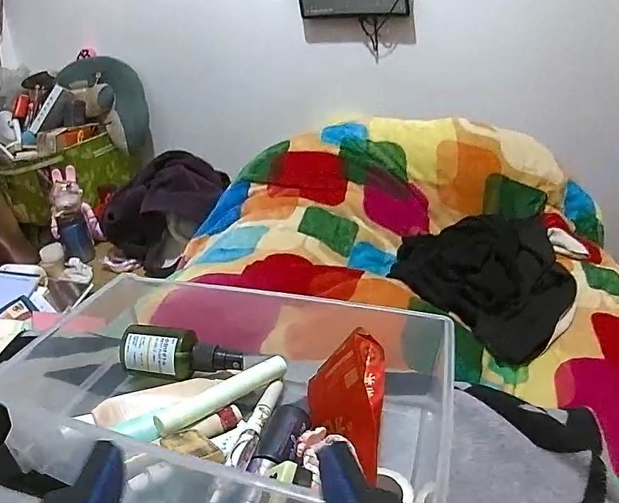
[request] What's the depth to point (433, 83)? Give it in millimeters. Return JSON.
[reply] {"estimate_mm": 1578}
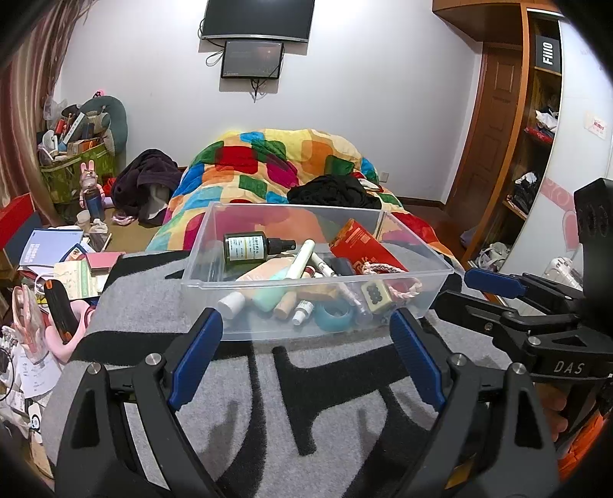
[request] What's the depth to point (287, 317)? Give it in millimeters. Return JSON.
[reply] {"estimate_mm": 190}
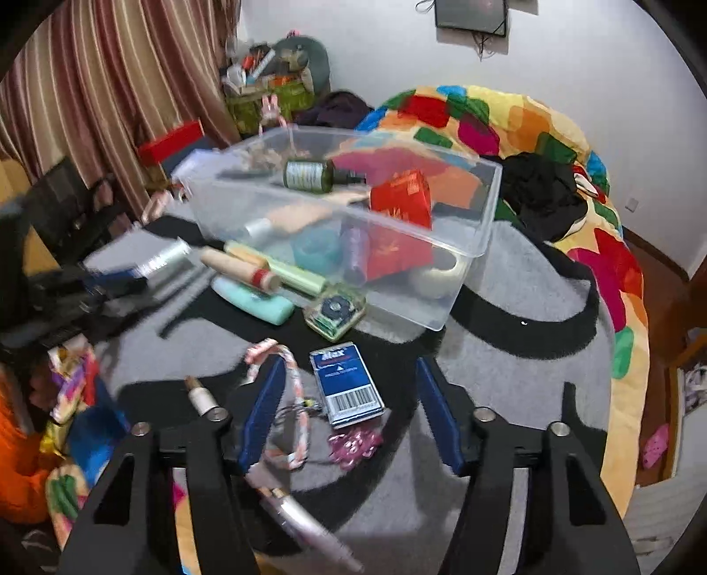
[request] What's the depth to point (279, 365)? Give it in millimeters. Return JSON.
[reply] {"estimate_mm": 104}
